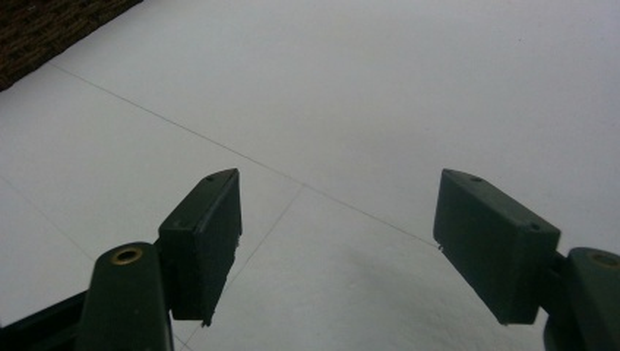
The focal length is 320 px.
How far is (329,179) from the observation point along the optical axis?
17.3cm

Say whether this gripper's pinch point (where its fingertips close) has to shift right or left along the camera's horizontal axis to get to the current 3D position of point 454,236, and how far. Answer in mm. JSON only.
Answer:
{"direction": "right", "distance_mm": 32}

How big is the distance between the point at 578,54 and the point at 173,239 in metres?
0.253

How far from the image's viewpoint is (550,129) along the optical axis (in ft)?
0.557

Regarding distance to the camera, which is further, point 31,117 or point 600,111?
point 31,117

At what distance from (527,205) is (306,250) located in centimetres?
10.5

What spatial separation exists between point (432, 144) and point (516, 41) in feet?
0.361

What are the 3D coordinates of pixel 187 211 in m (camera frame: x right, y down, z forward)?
(-0.028, 0.009, 0.074)

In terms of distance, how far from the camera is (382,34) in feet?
0.792

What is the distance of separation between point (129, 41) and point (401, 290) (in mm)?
313

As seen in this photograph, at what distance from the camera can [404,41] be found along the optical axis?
233mm

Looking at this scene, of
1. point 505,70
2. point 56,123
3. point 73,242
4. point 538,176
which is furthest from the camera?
point 56,123

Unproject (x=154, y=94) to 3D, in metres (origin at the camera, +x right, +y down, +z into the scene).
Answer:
(-0.118, -0.061, 0.241)

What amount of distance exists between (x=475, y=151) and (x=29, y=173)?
0.280 meters

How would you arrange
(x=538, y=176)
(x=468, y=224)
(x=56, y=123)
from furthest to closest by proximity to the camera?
(x=56, y=123) → (x=538, y=176) → (x=468, y=224)

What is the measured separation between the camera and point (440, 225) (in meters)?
0.097

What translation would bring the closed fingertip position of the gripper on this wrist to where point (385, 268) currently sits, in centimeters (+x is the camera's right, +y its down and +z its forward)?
(2.5, 3.5, 2.9)

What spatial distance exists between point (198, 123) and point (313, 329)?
0.151 metres

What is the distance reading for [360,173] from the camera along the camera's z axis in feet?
0.565

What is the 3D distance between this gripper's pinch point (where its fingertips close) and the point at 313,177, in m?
0.063

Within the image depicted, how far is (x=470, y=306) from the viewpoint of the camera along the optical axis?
0.127 m

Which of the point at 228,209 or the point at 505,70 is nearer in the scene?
the point at 228,209

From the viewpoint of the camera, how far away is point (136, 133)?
0.219 m

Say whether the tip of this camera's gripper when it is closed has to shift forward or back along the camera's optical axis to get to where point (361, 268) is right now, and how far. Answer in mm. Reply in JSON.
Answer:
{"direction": "forward", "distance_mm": 30}

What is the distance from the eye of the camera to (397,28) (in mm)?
243

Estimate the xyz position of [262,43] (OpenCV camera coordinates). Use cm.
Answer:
(-3.8, -10.8, 25.9)

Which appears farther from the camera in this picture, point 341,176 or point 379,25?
point 379,25
